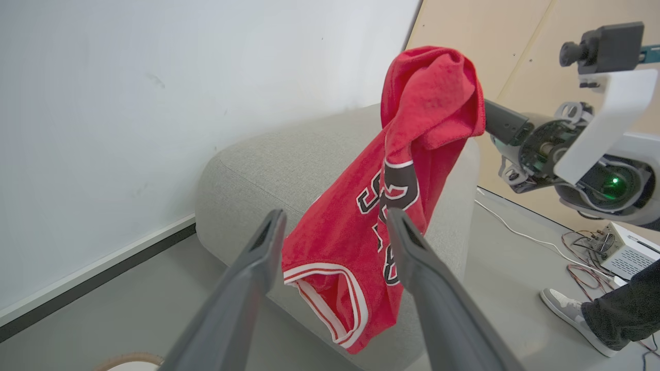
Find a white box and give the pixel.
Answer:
(624, 252)

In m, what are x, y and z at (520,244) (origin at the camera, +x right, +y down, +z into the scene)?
(0.901, 0.227, 1.170)

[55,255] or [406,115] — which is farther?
[55,255]

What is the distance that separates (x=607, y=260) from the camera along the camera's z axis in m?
1.134

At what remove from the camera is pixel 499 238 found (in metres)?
1.177

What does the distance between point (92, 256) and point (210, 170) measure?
0.312 m

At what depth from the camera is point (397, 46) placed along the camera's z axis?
1.376m

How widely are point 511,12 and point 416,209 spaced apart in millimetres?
1588

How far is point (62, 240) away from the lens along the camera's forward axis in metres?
0.447

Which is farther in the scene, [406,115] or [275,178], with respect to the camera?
[275,178]

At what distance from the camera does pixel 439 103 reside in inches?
6.67

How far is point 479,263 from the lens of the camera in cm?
100.0

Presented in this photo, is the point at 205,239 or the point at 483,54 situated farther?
the point at 483,54

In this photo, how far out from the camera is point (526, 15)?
3.804 feet

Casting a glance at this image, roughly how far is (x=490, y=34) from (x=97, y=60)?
63.57 inches

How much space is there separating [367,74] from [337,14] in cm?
44.1

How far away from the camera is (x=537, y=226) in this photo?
4.436 feet

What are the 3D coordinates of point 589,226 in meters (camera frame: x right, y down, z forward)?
(1.456, 0.167, 1.349)
